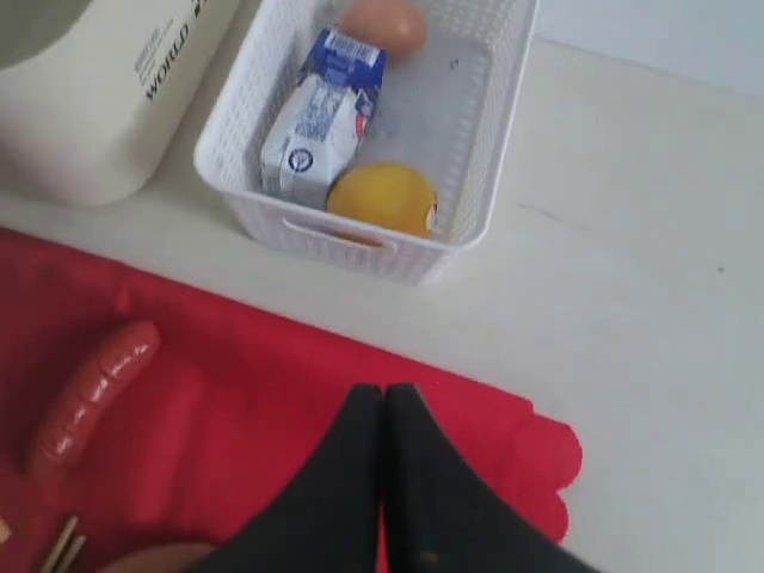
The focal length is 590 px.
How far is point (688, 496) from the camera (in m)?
0.333
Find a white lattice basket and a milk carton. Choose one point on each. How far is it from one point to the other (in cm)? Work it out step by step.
White lattice basket: at (359, 245), depth ≈ 31.4 cm
Milk carton: at (320, 114), depth ≈ 33.9 cm
Gap across the image ≈ 8.0 cm
Depth gap = 33.9 − 31.4 = 2.5 cm
Distance = √(gap across the image² + depth gap²) = √(8.0² + 2.5²) = 8.4 cm
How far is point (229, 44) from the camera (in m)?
0.412
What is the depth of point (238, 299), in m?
0.352
